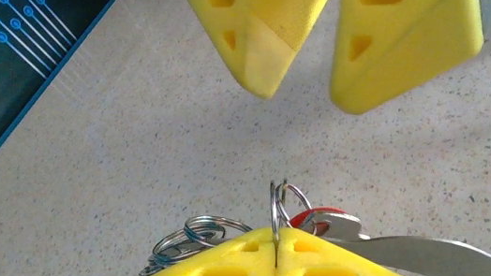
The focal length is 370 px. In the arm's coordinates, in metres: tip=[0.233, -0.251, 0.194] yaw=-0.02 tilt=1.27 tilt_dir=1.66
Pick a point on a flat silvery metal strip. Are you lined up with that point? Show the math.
Flat silvery metal strip: pixel (459, 266)
Where the gripper would land if lowered vertically: below the picture
Offset right in the picture ≈ 0.048 m
Offset up in the picture ≈ 0.011 m
Picture right, in the arm's axes = (cos(yaw), sin(yaw)) = (cos(-0.02), sin(-0.02)) = (1.000, -0.020)
Picture up, in the arm's axes = (-sin(yaw), cos(yaw)) = (0.020, 1.000)
Move = offset right × picture right + offset up × picture up = 0.048 × (1.000, -0.020) + 0.011 × (0.020, 1.000) = (0.048, 0.010) m
Goal = tip + move = (0.233, -0.251) + (0.048, 0.010) = (0.281, -0.241) m
Length of the move = √(0.048² + 0.010²) = 0.049 m
Lined up (within 0.02 m)? 0.049 ≥ 0.02, so no
